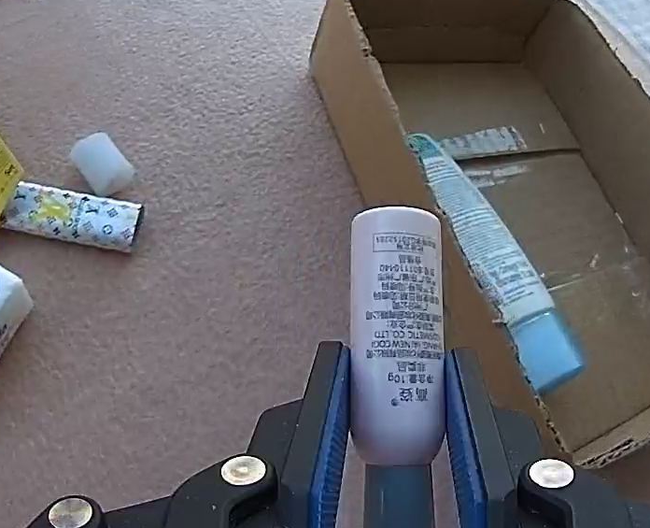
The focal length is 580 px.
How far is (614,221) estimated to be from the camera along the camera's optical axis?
316 mm

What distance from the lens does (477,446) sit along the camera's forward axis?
8.9 centimetres

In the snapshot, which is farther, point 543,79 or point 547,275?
point 543,79

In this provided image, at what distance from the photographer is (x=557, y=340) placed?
0.735 ft

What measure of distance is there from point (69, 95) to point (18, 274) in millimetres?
104

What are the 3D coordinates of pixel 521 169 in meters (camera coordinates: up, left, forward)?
(0.054, -0.114, 0.316)

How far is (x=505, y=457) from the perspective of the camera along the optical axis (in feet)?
0.28

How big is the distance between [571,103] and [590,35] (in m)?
0.05

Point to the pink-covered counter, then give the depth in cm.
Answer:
(170, 94), 28.8 cm

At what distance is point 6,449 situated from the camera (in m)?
0.19

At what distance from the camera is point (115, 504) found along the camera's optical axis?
0.19 meters

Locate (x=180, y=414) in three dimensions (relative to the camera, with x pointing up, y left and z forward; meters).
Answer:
(-0.059, 0.057, 0.214)

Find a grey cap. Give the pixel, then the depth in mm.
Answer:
(398, 506), 106 mm

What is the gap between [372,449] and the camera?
0.11 metres

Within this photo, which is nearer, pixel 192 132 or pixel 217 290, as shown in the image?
pixel 217 290

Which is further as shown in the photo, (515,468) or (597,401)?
(597,401)

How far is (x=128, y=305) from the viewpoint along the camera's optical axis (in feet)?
0.75

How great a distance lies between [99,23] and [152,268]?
0.17m

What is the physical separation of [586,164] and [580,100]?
0.04 metres
